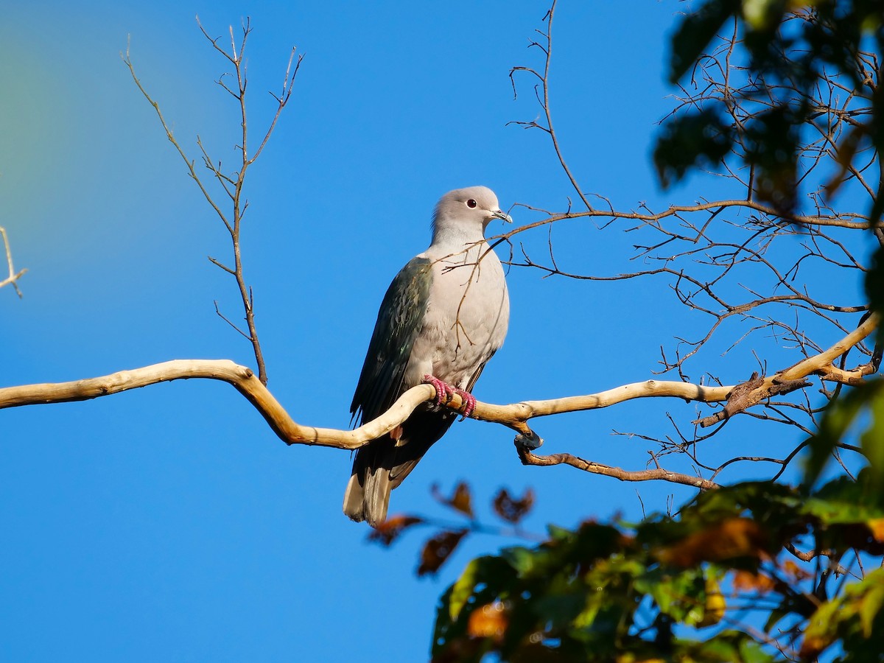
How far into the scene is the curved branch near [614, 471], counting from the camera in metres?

1.49

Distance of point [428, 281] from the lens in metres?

1.81

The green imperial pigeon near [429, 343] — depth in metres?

1.80

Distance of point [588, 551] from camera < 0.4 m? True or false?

false

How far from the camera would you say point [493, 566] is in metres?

0.91

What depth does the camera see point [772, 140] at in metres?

0.83

